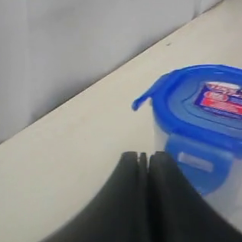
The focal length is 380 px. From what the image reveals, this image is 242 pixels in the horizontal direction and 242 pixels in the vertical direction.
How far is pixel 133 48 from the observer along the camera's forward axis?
646 mm

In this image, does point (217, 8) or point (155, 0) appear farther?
point (217, 8)

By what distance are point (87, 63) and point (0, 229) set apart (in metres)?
0.273

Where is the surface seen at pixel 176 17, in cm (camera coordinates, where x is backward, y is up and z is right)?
(-73.8, 20.8, 11.1)

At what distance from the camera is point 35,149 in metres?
0.448

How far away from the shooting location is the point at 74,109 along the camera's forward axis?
51.6cm

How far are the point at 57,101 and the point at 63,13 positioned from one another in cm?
12.2

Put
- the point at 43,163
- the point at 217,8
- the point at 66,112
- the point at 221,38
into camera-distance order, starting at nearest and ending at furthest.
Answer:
the point at 43,163 → the point at 66,112 → the point at 221,38 → the point at 217,8

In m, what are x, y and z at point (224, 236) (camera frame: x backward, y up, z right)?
(-0.071, -0.022, 0.020)

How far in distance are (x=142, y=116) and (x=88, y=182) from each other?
0.441 feet

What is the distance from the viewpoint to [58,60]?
1.644 ft

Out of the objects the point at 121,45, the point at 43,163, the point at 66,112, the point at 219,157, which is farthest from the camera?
the point at 121,45

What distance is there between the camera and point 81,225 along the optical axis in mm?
78

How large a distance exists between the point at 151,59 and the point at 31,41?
24.5 cm

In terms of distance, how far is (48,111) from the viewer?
20.52 inches

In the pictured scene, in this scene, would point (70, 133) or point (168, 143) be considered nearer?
point (168, 143)

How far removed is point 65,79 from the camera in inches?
20.74

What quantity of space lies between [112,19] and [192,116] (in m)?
0.400

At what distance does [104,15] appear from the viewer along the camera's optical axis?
54.5cm

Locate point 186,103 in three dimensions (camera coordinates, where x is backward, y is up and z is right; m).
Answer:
(-0.210, 0.010, 0.037)

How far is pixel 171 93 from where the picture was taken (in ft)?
0.716

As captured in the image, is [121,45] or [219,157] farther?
[121,45]

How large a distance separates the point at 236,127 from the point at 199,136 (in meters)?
0.021
